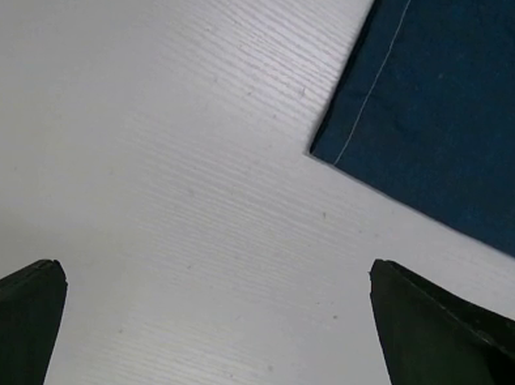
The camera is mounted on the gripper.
Along the gripper's pointing direction, the navy-blue cloth placemat at pixel x=455, y=115 lies ahead of the fingertips by 19.0cm.
The lateral correction needed for the navy-blue cloth placemat at pixel x=455, y=115 is to the right.
